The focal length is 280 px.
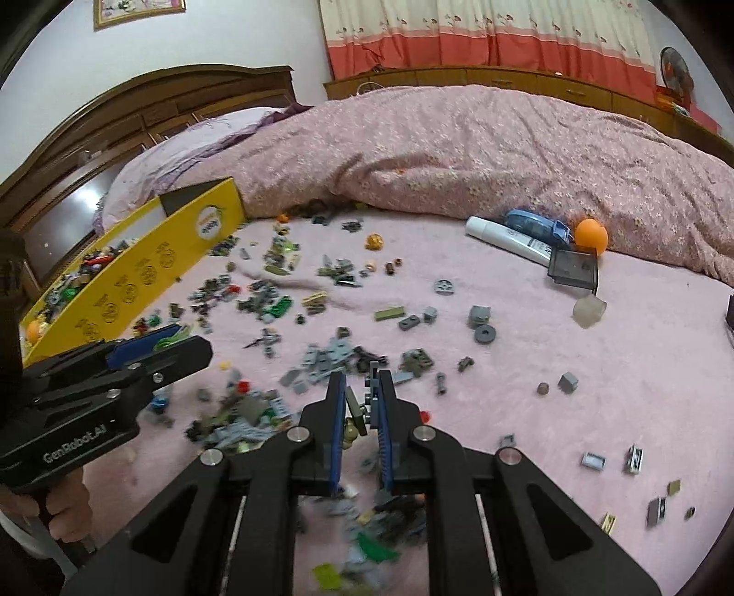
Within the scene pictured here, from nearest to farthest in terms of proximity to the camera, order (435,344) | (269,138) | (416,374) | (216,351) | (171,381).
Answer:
(171,381), (416,374), (435,344), (216,351), (269,138)

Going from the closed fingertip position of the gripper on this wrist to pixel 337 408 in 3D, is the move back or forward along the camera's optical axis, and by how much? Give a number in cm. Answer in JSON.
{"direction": "back", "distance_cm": 3.9}

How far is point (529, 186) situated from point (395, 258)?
17.4 centimetres

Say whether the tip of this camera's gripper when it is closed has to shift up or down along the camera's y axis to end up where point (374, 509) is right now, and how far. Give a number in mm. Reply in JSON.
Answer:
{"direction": "down", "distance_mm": 62}

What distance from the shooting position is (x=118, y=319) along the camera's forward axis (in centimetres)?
27.6

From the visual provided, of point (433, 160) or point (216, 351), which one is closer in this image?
point (216, 351)

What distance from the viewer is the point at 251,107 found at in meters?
1.199

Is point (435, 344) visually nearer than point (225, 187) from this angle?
Yes

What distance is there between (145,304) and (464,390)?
0.403 metres

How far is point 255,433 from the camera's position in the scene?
151 mm

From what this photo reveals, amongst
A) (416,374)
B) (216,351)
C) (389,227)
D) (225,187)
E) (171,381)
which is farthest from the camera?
(225,187)

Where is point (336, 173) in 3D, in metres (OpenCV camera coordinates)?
(-0.030, -0.176, 0.345)

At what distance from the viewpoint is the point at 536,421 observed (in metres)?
0.125

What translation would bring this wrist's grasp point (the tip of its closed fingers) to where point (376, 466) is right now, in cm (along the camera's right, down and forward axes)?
(0.8, 4.7, 0.1)

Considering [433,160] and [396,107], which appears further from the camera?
[396,107]

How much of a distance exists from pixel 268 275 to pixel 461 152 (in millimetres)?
288

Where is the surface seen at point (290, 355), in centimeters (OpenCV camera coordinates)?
(-5.0, 3.6, 20.0)

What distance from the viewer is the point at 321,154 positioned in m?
0.372

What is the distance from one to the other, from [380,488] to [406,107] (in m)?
0.558

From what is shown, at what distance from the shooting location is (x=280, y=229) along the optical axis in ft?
1.287

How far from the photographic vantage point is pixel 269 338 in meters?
0.211

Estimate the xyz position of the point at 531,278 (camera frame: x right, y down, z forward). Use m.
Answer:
(0.154, -0.025, 0.219)

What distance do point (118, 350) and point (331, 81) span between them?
100.17 inches

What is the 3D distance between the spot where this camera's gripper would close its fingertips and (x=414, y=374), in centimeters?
5.2

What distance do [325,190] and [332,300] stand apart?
0.658 ft

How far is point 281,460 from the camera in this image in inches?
2.48

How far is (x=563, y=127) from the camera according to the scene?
0.966 ft
